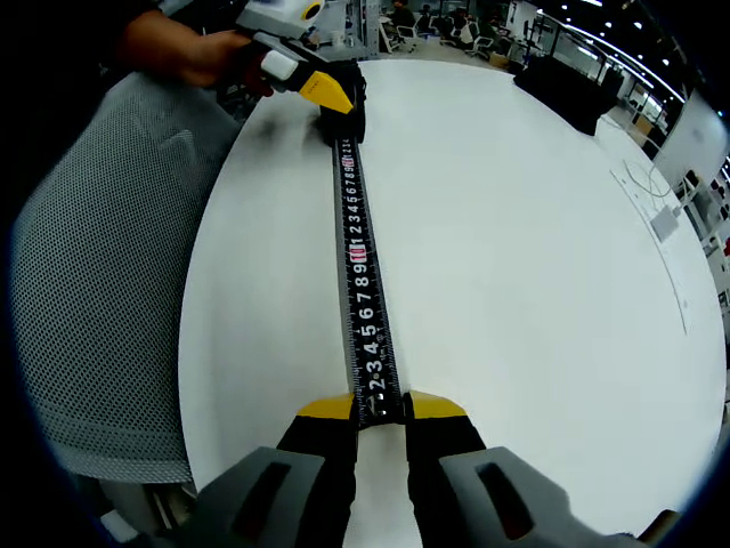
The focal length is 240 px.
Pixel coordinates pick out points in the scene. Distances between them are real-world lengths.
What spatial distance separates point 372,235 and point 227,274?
0.117 m

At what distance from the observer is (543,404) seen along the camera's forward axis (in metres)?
0.116

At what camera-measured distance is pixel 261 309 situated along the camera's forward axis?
15.2 centimetres

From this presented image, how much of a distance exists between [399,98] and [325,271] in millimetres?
291

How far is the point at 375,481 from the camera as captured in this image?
105mm

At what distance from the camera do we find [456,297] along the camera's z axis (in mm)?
152

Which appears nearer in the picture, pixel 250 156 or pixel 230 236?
pixel 230 236

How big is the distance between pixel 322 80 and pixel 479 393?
259mm

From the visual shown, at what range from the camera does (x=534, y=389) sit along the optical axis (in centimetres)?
12.2

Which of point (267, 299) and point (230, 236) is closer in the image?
point (267, 299)

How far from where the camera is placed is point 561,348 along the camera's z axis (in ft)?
0.430

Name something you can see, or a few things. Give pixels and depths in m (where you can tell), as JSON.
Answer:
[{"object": "case", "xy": [351, 117]}, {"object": "black numbered blade", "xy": [359, 251], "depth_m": 0.156}]

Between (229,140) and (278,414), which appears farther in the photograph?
(229,140)

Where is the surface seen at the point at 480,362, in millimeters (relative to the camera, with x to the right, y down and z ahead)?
(66, 51, 133)

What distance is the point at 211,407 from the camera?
12.3cm

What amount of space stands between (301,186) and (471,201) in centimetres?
15.0

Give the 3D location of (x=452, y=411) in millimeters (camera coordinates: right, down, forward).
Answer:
(32, 54, 84)

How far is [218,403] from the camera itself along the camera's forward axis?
12.4cm
